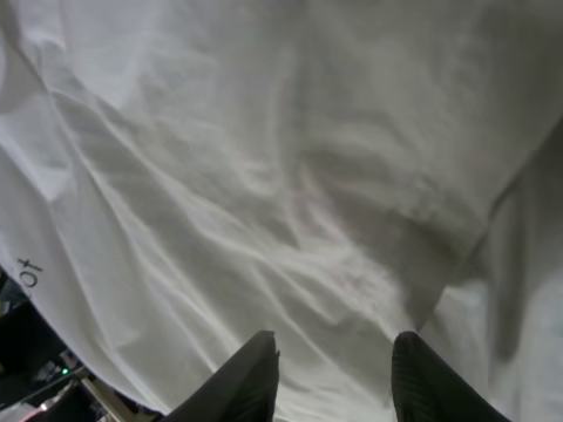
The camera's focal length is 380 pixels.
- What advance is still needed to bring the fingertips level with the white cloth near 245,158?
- About 0.050 m
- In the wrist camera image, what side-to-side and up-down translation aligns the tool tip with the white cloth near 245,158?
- 0.029 m to the left, 0.034 m up
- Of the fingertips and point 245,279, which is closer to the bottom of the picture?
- The fingertips
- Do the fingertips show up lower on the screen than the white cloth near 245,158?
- Yes
